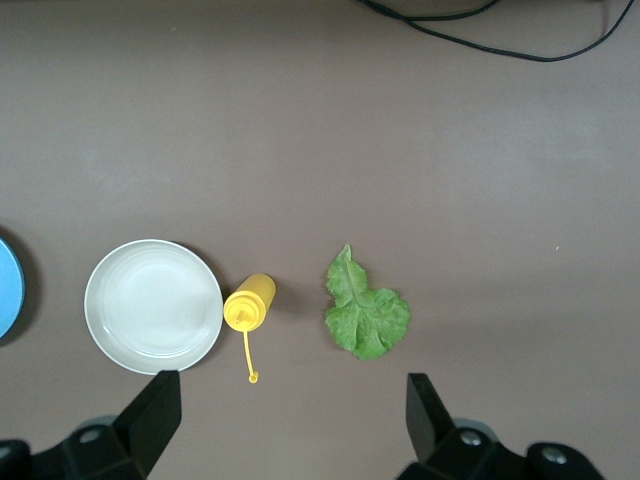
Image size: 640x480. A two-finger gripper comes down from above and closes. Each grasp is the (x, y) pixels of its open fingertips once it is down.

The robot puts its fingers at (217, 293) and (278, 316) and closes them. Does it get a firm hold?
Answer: Yes

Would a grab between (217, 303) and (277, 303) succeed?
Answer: Yes

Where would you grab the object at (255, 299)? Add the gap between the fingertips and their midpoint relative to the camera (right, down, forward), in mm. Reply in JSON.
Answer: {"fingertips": [[213, 319], [282, 316]], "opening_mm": 81, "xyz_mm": [-86, 89, 450]}

